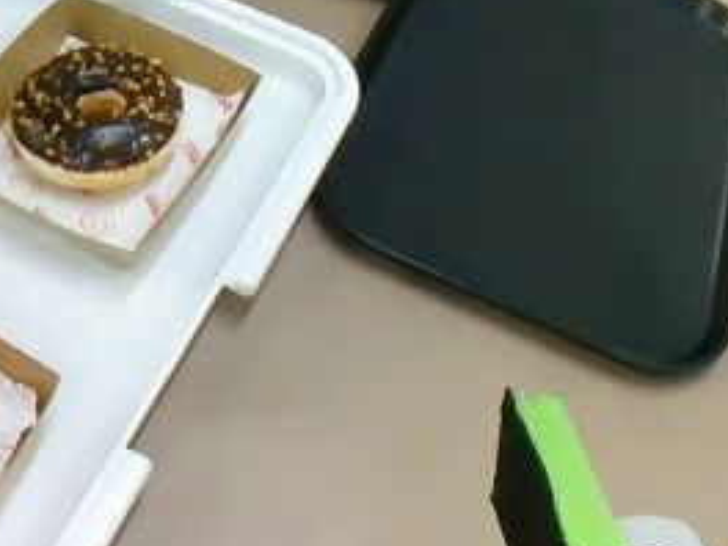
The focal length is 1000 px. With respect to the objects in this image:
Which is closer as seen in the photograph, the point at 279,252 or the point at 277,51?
the point at 279,252

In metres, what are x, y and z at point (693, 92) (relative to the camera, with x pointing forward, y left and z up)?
(0.679, -0.237, 0.120)

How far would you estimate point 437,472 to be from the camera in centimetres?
48.0

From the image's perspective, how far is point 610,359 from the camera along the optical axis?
21.12 inches

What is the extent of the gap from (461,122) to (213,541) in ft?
0.990

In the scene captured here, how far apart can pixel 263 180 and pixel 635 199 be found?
0.236 meters

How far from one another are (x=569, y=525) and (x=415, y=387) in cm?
38.6

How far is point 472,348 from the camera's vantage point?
523 mm

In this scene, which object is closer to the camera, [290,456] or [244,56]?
[290,456]

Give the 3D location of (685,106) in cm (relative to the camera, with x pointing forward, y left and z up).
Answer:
(67.0, -22.7, 10.9)

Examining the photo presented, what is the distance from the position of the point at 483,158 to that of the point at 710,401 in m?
0.196

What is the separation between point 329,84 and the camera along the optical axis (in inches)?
22.50

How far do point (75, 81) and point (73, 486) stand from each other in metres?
0.224

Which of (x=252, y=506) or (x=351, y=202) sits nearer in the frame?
(x=252, y=506)

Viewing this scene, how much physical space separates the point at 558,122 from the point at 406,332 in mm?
196

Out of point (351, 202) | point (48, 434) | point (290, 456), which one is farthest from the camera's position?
point (351, 202)

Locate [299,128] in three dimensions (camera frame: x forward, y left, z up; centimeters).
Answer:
(56.1, 3.6, 8.2)

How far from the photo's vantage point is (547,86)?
646mm

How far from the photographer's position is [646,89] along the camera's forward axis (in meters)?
0.669

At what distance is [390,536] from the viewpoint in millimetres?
457

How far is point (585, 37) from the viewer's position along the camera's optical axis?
2.246 feet

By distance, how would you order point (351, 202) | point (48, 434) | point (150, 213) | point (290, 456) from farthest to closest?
point (351, 202), point (150, 213), point (290, 456), point (48, 434)

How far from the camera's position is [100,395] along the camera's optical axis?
44.8cm
